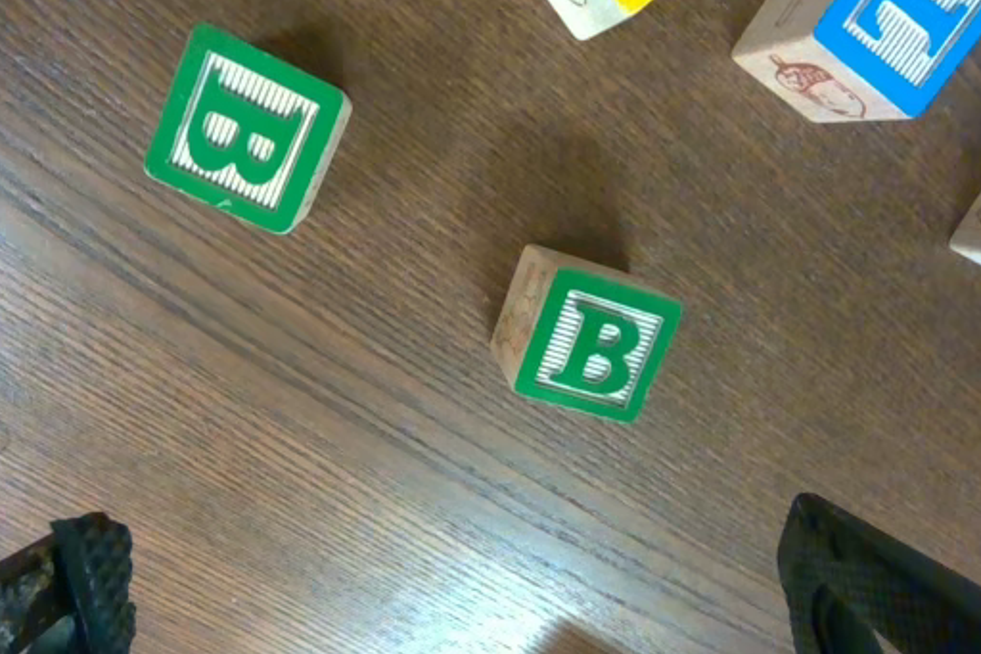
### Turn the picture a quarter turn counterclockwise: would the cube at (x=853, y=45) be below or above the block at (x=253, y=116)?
Above

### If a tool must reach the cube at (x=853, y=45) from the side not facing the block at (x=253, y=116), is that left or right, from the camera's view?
Right

